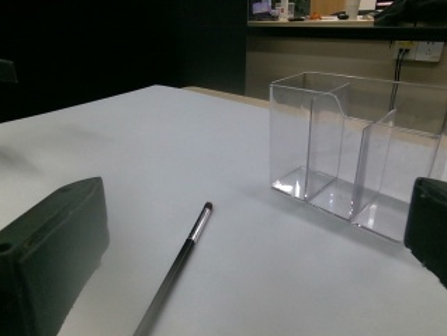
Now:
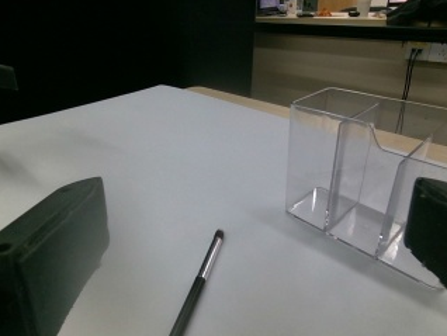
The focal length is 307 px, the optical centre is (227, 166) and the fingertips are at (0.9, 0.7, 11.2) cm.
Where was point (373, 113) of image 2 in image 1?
[345, 92]
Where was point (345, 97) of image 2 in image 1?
[320, 80]
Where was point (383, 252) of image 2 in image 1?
[355, 216]
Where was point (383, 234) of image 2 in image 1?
[353, 199]
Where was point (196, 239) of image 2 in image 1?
[186, 212]
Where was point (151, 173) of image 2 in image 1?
[145, 159]
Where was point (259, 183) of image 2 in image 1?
[246, 165]
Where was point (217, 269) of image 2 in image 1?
[205, 234]
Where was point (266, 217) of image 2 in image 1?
[252, 192]
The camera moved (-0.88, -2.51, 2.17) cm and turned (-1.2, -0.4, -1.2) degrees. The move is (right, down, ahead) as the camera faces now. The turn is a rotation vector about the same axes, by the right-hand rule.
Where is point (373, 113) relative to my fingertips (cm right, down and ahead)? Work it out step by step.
Match in image 1: (345, 92)
Lens distortion: small
With the camera's turn undone = (345, 92) rotated by (1.2, 0.4, 1.2) degrees = (350, 87)
Shift in y = 87 − 113 = -26 px
Pixels from centre = 87 − 166 = -79 px
Depth = (focal length × move down − pixels from centre × move ahead) / shift = (307 × (-2.51) − (-79) × 2.17) / (-26) = (-770.57 − (-171.43)) / (-26) = -599.14 / (-26) = 23.0 cm
Right of the camera ≈ 11.1 cm
Down from the camera ≈ -4.1 cm
From the fingertips = (right, down, depth) − fingertips = (11.1, -4.1, 23.0) − (0.9, 0.7, 11.2) = (10.2, -4.8, 11.8) cm
Is that point where the fingertips would close? no
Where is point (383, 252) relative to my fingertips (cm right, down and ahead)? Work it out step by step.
Match in image 1: (355, 216)
Lens distortion: small
With the camera's turn undone = (355, 216) rotated by (1.2, 0.4, 1.2) degrees = (356, 212)
Shift in y = 212 − 252 = -40 px
Pixels from centre = 212 − 166 = 46 px
Depth = (focal length × move down − pixels from centre × move ahead) / shift = (307 × (-2.51) − 46 × 2.17) / (-40) = (-770.57 − 99.82) / (-40) = -870.39 / (-40) = 21.8 cm
Right of the camera = (x − centre x) × depth / focal length = (383 − 227) × 21.8 / 307 = 11.1 cm
Down from the camera = (y − centre y) × depth / focal length = (252 − 166) × 21.8 / 307 = 6.1 cm
From the fingertips = (right, down, depth) − fingertips = (11.1, 6.1, 21.8) − (0.9, 0.7, 11.2) = (10.2, 5.4, 10.6) cm
Is that point where the fingertips would close? no
